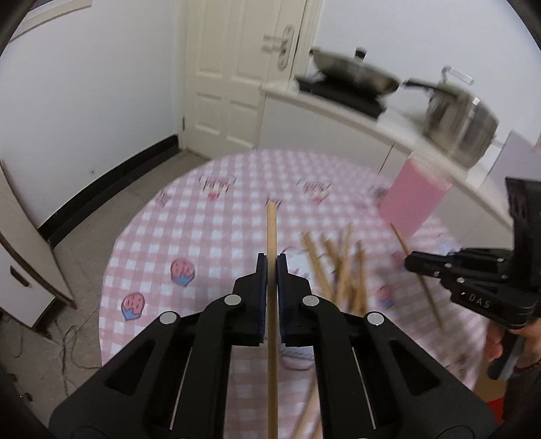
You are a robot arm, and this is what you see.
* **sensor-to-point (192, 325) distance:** 0.067 m.
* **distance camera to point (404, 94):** 0.693 m.
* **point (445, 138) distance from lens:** 0.463 m.
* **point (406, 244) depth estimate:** 0.273 m.
